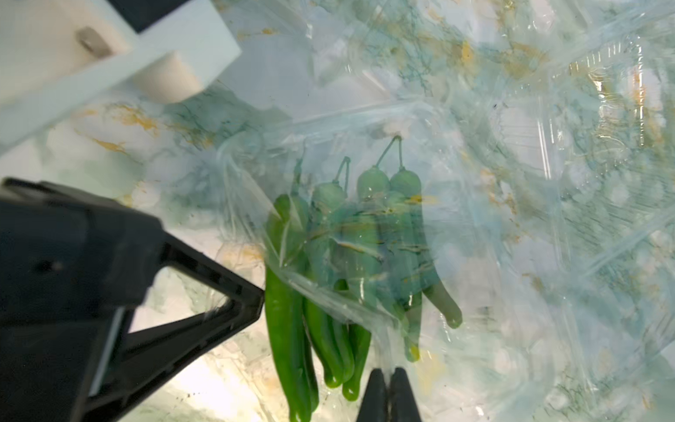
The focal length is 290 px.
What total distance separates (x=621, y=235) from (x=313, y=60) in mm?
308

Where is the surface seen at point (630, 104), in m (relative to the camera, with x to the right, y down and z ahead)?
(0.288, -0.098, 0.253)

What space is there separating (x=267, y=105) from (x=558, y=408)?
325 millimetres

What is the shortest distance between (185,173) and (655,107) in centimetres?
43.0

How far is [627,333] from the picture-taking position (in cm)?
22.8

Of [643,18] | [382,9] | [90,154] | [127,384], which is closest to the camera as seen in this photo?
[127,384]

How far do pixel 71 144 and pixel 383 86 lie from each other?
0.213 metres

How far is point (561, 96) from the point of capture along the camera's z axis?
24.7cm

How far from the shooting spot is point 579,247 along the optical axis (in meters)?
0.233

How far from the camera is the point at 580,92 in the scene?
0.249m

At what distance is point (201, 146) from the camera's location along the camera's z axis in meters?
0.217

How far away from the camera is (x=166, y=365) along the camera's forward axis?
0.118m

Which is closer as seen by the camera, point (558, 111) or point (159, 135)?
point (159, 135)

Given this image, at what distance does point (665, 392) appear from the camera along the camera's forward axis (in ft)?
0.739

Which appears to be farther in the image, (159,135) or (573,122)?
(573,122)

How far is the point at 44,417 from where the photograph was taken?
0.074 meters

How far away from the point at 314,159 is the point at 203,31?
0.119 metres

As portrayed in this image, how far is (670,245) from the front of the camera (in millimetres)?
241

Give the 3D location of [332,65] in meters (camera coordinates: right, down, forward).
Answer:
(-0.002, -0.105, 0.231)

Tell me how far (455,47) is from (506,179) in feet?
0.374

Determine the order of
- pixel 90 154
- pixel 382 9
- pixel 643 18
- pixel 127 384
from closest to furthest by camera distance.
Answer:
pixel 127 384 < pixel 90 154 < pixel 382 9 < pixel 643 18

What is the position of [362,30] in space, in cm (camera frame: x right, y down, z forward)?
(2.1, -13.4, 23.6)

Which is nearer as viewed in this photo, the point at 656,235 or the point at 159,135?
the point at 159,135
